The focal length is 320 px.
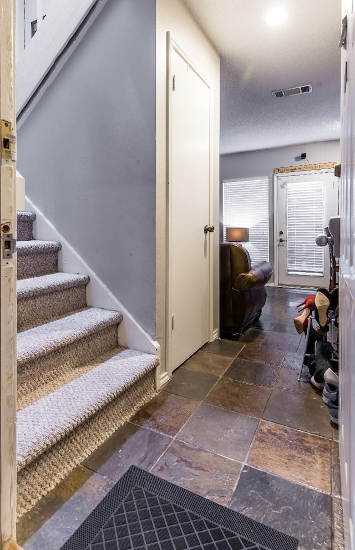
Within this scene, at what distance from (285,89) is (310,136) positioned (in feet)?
6.63

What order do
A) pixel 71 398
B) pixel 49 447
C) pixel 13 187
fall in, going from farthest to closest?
pixel 71 398, pixel 49 447, pixel 13 187

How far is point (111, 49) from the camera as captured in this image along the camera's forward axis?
205 centimetres

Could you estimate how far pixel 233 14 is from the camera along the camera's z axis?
2445 millimetres

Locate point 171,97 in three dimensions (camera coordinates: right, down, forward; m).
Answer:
(-0.04, -1.14, 2.05)

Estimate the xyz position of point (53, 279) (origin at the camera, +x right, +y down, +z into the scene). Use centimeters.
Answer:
(-80, 3, 208)

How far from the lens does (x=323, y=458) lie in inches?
55.6

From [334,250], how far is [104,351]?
1.45 m

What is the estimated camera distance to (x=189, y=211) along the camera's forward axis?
7.84 ft

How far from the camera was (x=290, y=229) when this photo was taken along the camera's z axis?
610 cm

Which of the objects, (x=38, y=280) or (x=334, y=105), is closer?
(x=38, y=280)

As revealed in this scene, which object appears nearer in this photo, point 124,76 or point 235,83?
point 124,76

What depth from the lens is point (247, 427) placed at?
5.37ft

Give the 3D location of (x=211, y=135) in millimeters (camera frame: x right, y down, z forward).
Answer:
(288, -1198, 2746)

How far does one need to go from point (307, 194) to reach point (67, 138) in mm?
4861

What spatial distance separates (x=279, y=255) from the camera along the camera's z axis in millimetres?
6223

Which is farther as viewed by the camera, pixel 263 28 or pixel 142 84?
pixel 263 28

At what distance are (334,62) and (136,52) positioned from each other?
2.31 meters

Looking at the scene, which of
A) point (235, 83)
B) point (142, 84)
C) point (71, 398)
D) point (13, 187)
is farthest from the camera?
point (235, 83)

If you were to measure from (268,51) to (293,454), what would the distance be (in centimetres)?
330

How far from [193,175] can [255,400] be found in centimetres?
164

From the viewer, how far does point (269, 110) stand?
174 inches

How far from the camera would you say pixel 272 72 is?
11.1 ft
